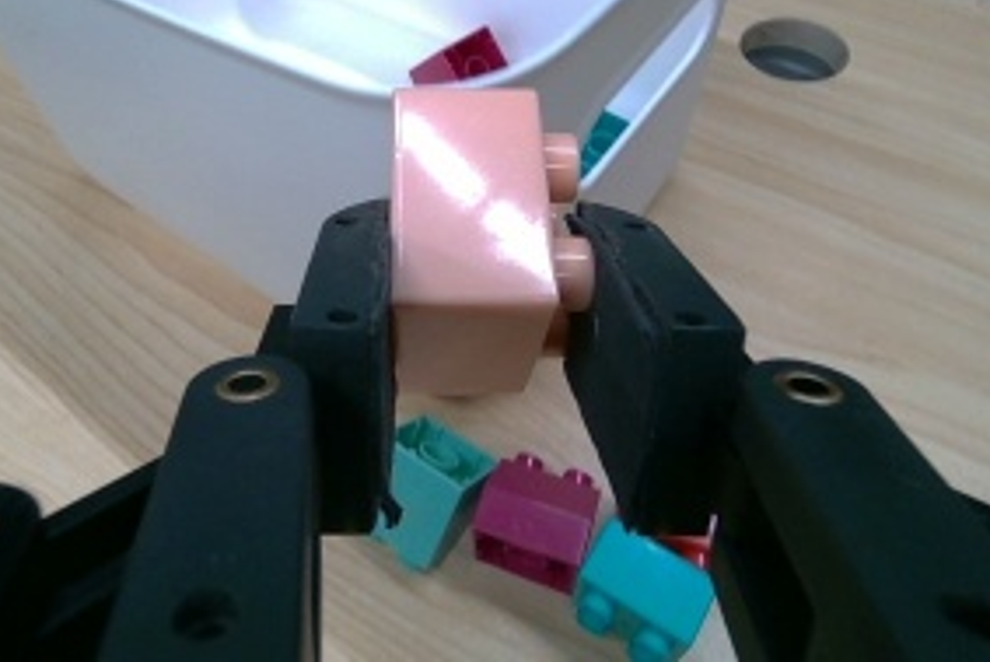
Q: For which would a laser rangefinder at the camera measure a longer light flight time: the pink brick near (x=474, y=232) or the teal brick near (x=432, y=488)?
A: the teal brick
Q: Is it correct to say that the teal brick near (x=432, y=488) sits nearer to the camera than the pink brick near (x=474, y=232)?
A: no
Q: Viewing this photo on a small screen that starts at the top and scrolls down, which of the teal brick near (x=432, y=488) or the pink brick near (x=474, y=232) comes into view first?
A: the pink brick
